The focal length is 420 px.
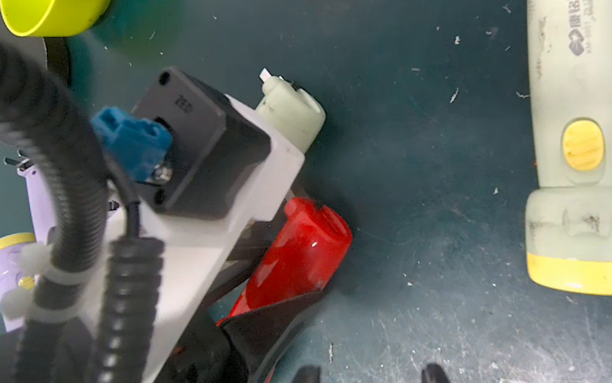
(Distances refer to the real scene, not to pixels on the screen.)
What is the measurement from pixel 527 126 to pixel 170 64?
27.0cm

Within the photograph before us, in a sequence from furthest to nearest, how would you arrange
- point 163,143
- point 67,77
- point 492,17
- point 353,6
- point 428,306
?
point 67,77 → point 353,6 → point 428,306 → point 492,17 → point 163,143

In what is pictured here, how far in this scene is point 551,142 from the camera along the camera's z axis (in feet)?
0.489

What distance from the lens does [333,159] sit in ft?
0.811

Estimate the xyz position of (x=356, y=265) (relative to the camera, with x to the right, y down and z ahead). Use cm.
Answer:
(3.0, 3.8, 23.9)

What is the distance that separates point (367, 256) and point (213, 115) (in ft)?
0.439

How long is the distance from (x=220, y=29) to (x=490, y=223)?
226 millimetres

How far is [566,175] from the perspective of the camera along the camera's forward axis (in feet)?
0.470

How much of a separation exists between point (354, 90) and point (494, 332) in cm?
13.9

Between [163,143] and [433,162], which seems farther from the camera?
[433,162]

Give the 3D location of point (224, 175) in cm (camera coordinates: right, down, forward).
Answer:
(-2.5, -0.6, 14.1)

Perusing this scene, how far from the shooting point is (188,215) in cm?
14.4

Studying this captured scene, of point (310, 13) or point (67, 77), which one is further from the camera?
point (67, 77)

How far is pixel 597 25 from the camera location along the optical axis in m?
0.135

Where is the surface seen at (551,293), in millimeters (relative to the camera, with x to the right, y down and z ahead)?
(110, 42, 178)

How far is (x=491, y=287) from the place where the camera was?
194 mm

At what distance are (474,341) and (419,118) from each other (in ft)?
0.349

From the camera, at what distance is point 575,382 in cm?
17.3

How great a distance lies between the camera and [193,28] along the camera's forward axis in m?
0.325

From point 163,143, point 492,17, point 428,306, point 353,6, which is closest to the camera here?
point 163,143

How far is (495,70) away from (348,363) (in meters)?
0.167

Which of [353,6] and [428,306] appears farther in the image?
[353,6]

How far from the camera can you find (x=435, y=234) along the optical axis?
0.689ft
